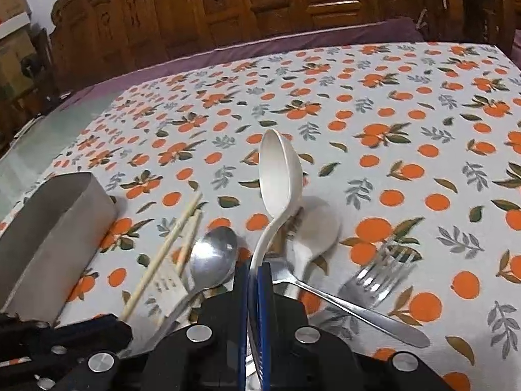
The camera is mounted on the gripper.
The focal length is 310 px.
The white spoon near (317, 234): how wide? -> roughly 2.9 cm
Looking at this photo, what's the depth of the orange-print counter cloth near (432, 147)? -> roughly 26.6 cm
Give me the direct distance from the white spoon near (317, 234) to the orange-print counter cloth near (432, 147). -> roughly 15.5 cm
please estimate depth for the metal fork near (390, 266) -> roughly 19.5 cm
